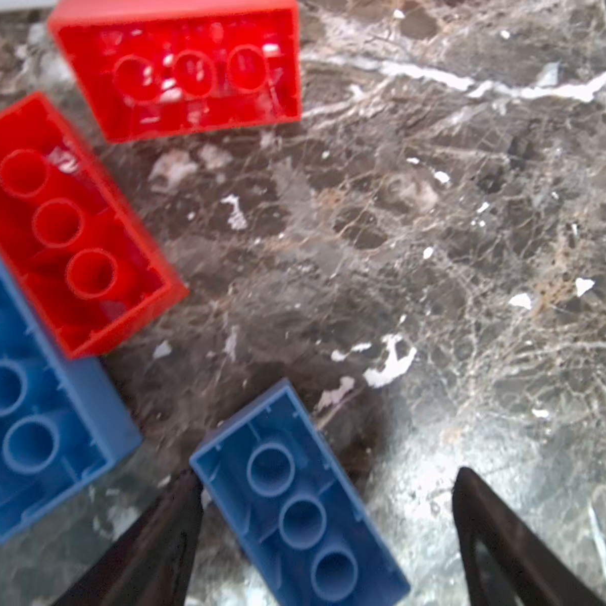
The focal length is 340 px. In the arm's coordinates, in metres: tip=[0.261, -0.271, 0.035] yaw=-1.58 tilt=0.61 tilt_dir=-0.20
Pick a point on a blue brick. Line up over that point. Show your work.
Blue brick: pixel (25, 413)
Where the gripper would land: (317, 479)
Offset right in the picture ~ -0.082 m
Offset up in the picture ~ 0.019 m
Picture right, in the arm's axes = (cos(yaw), sin(yaw)) = (cos(-1.58), sin(-1.58)) = (-0.009, -1.000)
Picture up, in the arm's axes = (-sin(yaw), cos(yaw)) = (1.000, -0.009)
Move = offset right * picture right + offset up * picture up = -0.082 * (-0.009, -1.000) + 0.019 * (1.000, -0.009) = (0.020, 0.082) m
New position = tip + move = (0.261, -0.271) + (0.020, 0.082) = (0.281, -0.189) m
Length of the move = sqrt(0.020**2 + 0.082**2) = 0.084 m
Lined up to begin with (within 0.02 m)? 0.084 >= 0.02, so no
